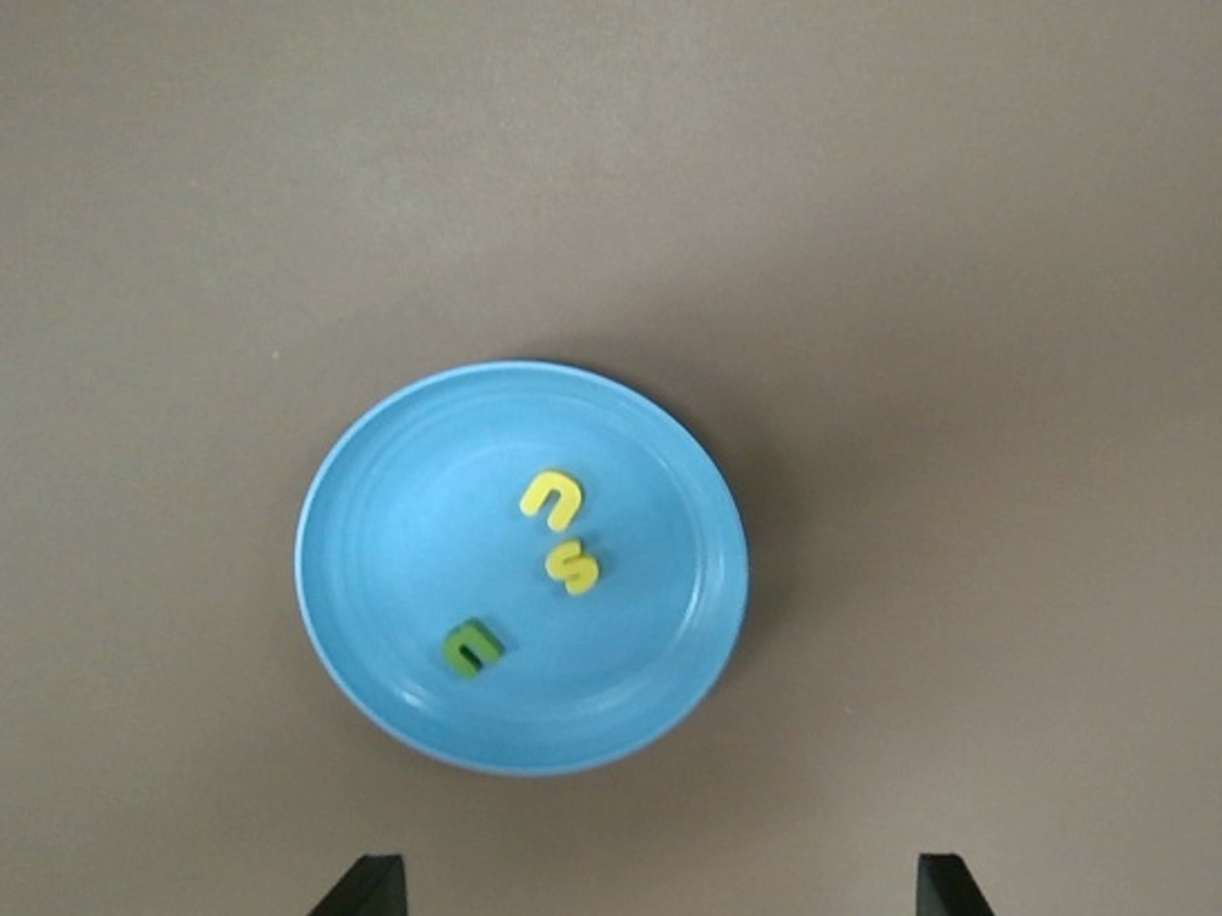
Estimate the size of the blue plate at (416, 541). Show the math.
Real size ≈ 19.8 cm
Opposite edges: (296, 568), (747, 568)
Apparent size = 747 - 296 = 451 px
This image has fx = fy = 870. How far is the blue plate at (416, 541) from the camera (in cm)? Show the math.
Depth = focal length · real size / apparent size = 870 · 19.8 / 451 = 38.2 cm
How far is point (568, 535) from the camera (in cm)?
40.2
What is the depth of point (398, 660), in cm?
40.6
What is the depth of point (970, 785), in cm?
48.3
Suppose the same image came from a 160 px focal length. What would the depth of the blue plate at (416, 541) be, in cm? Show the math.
Depth = focal length · real size / apparent size = 160 · 19.8 / 451 = 7.0 cm
